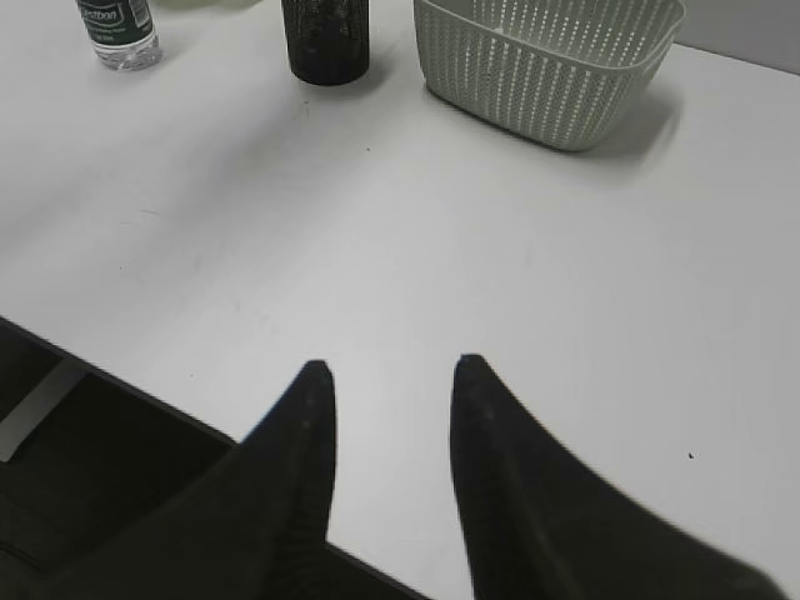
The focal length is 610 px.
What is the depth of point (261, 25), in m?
0.626
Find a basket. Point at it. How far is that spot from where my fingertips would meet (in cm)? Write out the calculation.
Where the fingertips would meet: at (397, 406), depth ≈ 12.1 cm
Basket: at (551, 69), depth ≈ 45.0 cm
Ahead = object depth − fingertip depth = 45.0 − 12.1 = 32.9 cm
Right of the fingertips ≈ 11.0 cm
Down from the fingertips ≈ -17.7 cm
Total distance = √(ahead² + right² + down²) = √(32.9² + 11.0² + (-17.7)²) = 38.9 cm
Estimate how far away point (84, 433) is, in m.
1.113
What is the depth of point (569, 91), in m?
0.458
